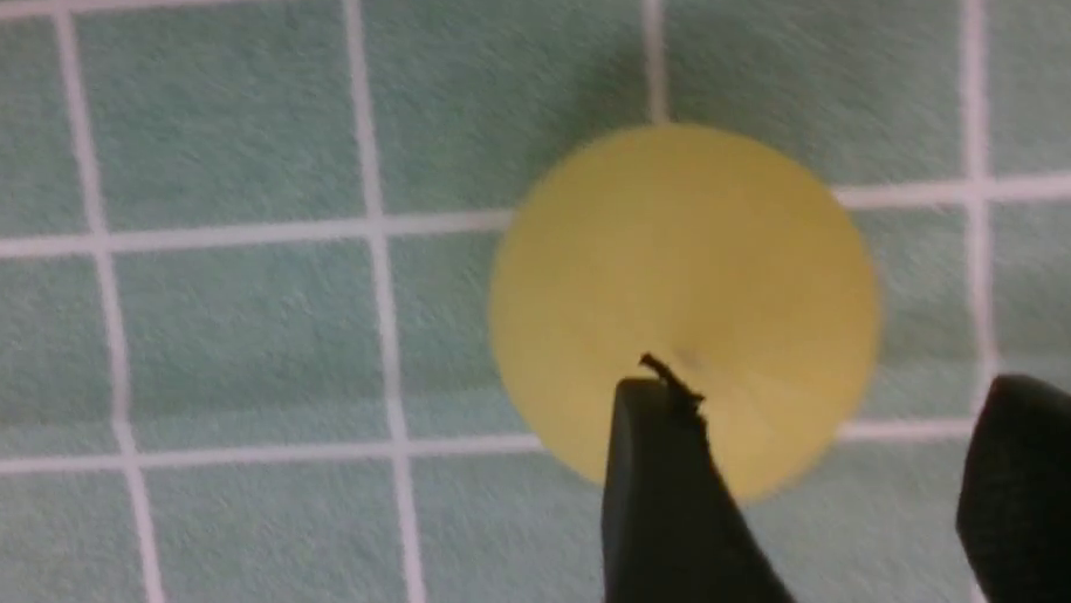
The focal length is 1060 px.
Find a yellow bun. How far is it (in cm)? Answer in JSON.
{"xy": [682, 253], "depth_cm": 13.7}
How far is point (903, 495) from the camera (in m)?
0.176
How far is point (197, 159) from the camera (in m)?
0.176
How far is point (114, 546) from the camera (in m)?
0.188
